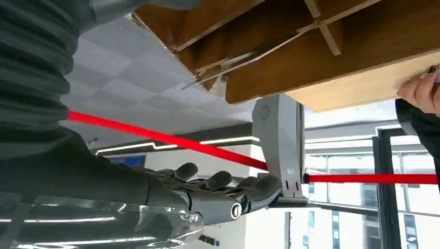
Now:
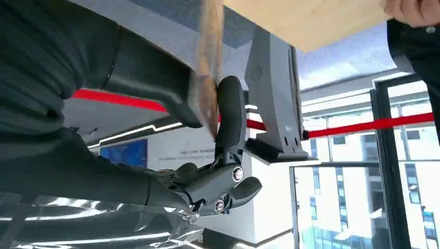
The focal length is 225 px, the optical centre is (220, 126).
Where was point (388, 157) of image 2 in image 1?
[388, 209]
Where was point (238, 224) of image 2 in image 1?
out of view
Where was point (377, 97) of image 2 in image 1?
[379, 144]
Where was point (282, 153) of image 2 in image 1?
[281, 197]
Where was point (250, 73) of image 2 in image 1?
[258, 112]
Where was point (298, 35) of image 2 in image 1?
[312, 100]
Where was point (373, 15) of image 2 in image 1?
[386, 94]
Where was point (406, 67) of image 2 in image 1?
[411, 131]
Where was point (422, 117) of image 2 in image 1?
[425, 178]
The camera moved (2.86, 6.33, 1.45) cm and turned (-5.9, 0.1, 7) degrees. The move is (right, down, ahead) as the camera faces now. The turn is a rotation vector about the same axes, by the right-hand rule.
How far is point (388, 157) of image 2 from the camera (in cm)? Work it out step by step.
In image 1: (388, 209)
Lens distortion: small
Without the rotation = (388, 209) rotated by (5.9, -0.1, -7) degrees = (390, 163)
Shift in y = 163 - 157 = 6 px, too small to triangulate
Depth ~ 285.9 cm
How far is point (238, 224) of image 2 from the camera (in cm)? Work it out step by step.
In image 1: out of view, so can't triangulate
Depth ~ 337.7 cm
